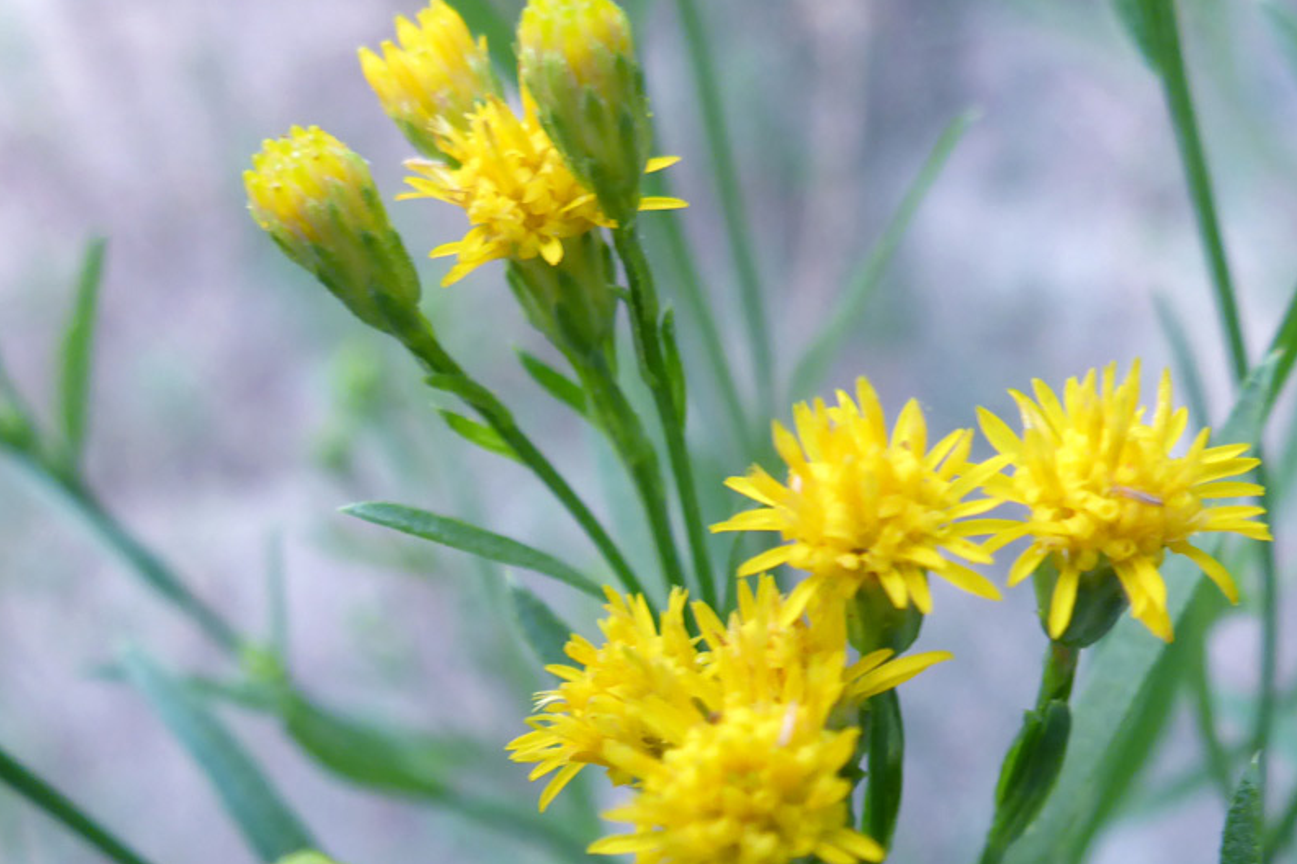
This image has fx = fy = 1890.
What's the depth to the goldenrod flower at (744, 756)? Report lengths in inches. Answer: Somewhere near 2.9 inches.
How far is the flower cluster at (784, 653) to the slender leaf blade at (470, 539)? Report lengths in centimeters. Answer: Just about 1.4 centimeters.
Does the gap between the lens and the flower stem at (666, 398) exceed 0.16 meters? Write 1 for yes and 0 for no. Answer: 0
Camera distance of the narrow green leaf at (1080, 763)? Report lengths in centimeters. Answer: Estimated at 8.6 centimeters.
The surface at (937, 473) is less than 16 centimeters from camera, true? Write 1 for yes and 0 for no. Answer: 1
